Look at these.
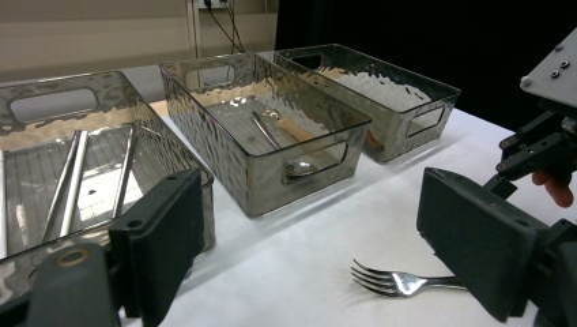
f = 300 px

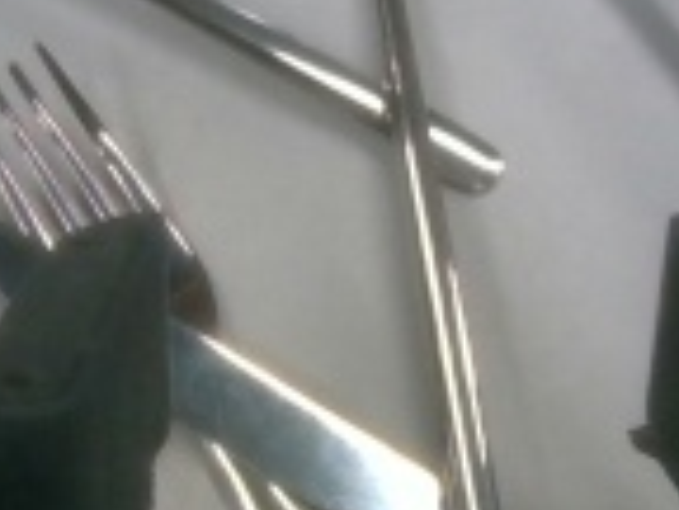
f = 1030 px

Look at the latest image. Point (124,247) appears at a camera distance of 9 centimetres.
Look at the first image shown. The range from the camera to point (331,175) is 33 centimetres.
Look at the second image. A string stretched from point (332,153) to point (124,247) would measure 10 centimetres.
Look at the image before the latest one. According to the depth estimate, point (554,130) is 23 centimetres from the camera.
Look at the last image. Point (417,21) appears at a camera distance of 20 centimetres.
